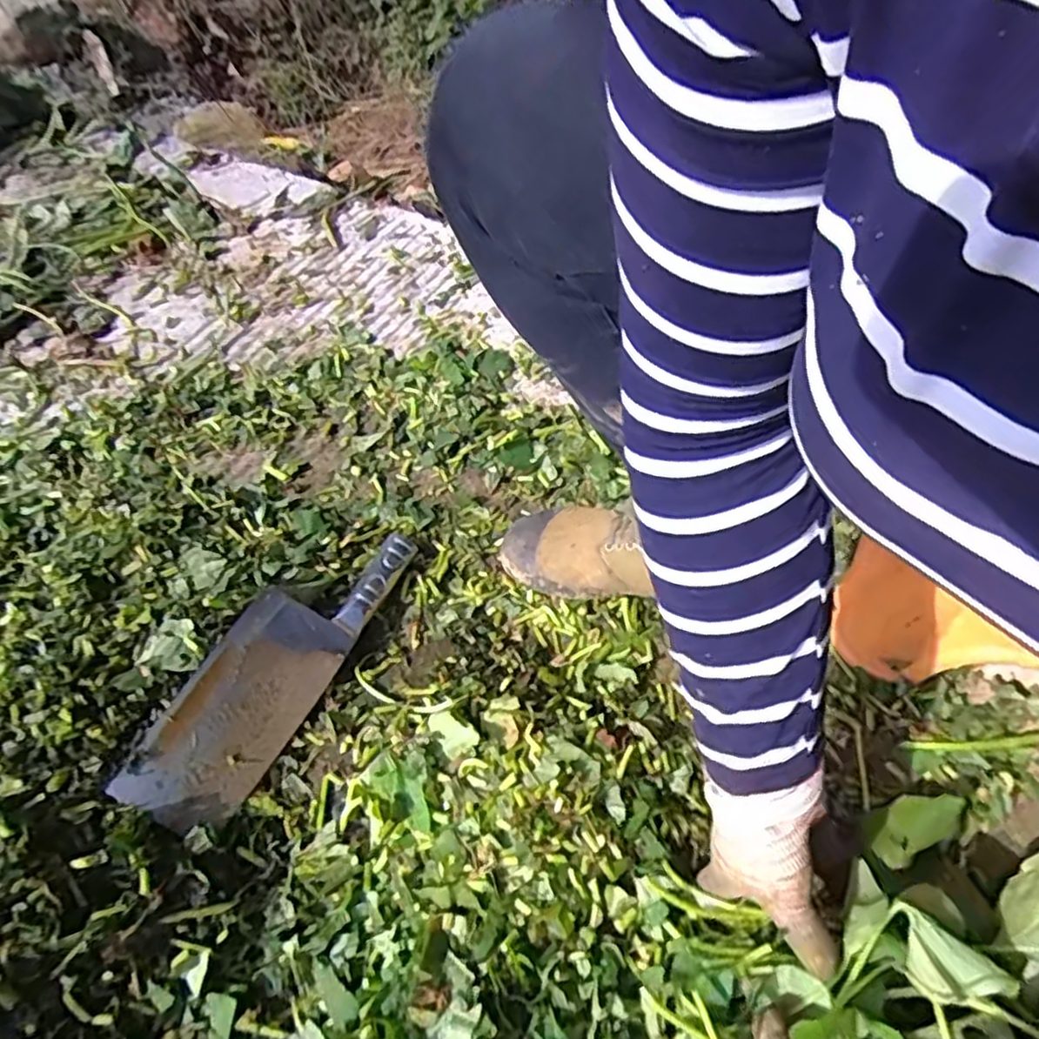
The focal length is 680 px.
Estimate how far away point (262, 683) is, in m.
0.570
